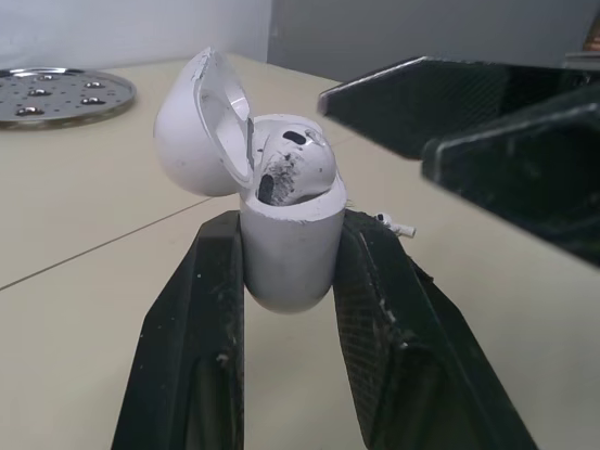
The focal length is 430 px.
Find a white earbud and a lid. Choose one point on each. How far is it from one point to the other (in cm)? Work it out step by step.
White earbud: pixel (297, 163), depth ≈ 7.4 cm
Lid: pixel (215, 102), depth ≈ 7.6 cm
Gap across the image ≈ 1.8 cm
Depth gap = 7.6 - 7.4 = 0.2 cm
Straight-line distance = √(gap across the image² + depth gap²) = √(1.8² + 0.2²) = 1.8 cm
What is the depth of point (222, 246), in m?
0.073
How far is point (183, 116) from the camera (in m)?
0.069
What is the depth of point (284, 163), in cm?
7.4
